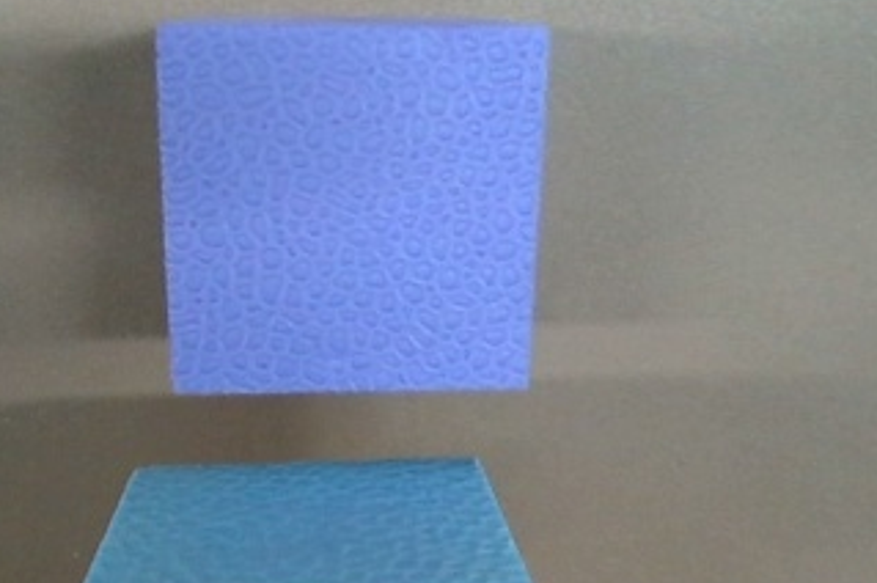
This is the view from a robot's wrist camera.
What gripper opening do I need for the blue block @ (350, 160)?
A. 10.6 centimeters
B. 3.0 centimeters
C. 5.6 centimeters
C. 5.6 centimeters
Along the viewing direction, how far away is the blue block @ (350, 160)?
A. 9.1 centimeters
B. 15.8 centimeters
B. 15.8 centimeters
